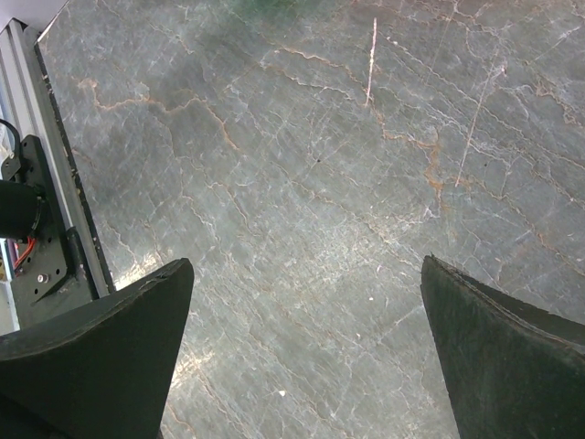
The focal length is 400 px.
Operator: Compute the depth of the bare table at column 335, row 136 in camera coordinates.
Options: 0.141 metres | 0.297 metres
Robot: 0.297 metres
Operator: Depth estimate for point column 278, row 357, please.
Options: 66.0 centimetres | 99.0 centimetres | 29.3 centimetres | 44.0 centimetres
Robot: 29.3 centimetres
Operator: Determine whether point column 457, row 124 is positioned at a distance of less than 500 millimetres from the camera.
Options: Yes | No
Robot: Yes
